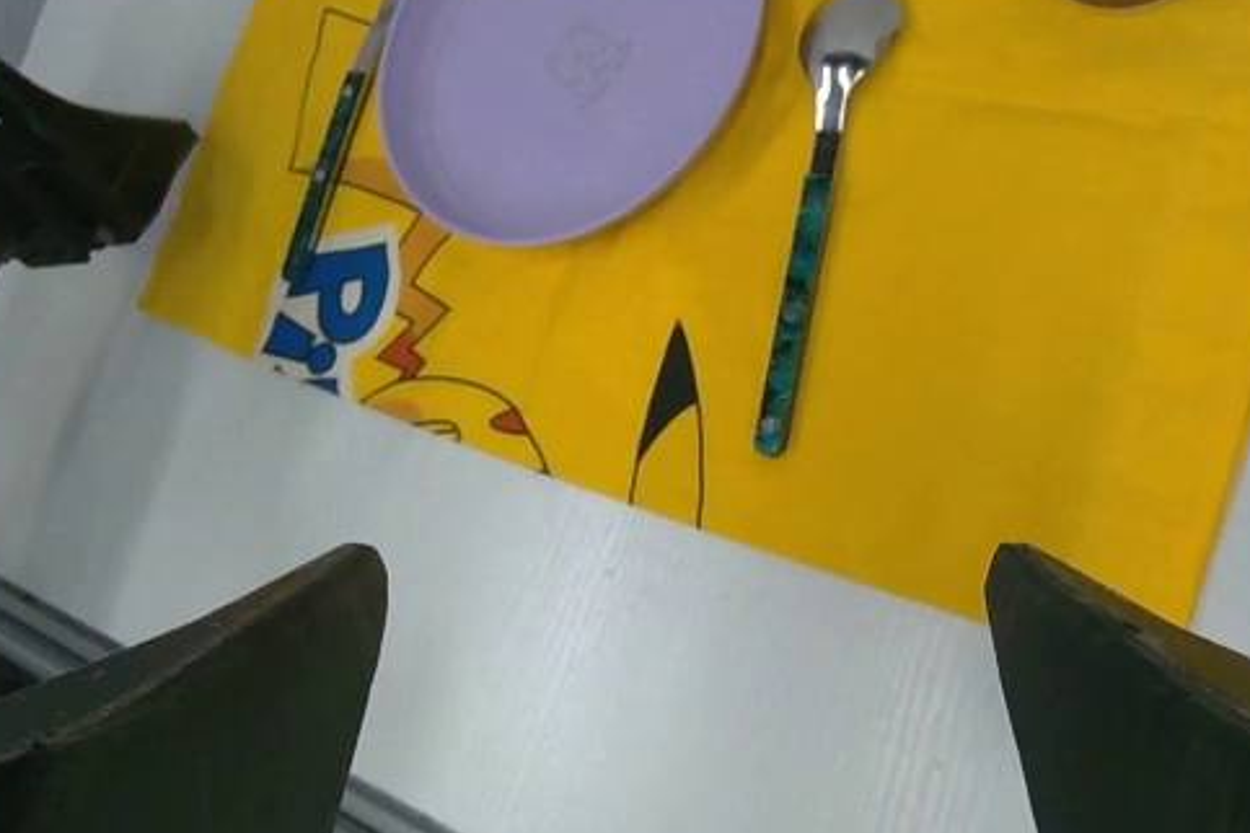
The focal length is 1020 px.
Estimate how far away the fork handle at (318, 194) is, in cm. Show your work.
Real span ≈ 11.8 cm
Opposite edges: (288, 283), (362, 70)
Apparent span = √((362 − 288)² + (283 − 70)²) = 225 px
Depth = focal length × real span ÷ apparent span = 1020 × 11.8 ÷ 225 = 53.5 cm
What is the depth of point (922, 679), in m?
0.36
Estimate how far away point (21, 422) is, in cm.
59.5
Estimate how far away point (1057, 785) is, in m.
0.12
